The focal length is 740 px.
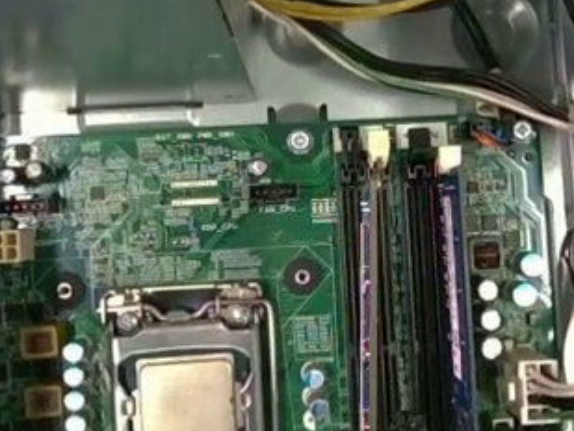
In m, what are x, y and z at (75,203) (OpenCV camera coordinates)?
(-0.067, -0.004, 0.239)

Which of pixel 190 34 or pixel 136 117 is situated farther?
pixel 136 117

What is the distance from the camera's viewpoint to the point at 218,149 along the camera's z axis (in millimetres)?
239

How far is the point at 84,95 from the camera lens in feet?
0.726

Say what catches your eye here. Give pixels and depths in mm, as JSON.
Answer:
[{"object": "silver chip", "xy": [186, 407], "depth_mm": 233}]

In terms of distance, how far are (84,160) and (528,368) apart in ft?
0.496

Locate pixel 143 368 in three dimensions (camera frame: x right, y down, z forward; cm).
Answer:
(-4.4, 4.7, 23.3)

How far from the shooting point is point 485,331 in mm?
231

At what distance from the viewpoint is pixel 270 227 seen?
238 mm

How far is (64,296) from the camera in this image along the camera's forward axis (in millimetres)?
238

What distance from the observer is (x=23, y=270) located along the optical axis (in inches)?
9.41

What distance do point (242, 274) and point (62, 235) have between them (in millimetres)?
59

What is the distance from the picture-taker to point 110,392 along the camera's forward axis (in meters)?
0.236

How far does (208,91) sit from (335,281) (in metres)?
0.072

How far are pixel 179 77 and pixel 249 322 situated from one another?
0.267 ft

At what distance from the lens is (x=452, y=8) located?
248 mm

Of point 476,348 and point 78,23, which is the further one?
point 476,348

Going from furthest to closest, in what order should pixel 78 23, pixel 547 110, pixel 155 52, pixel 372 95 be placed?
pixel 372 95 → pixel 547 110 → pixel 155 52 → pixel 78 23
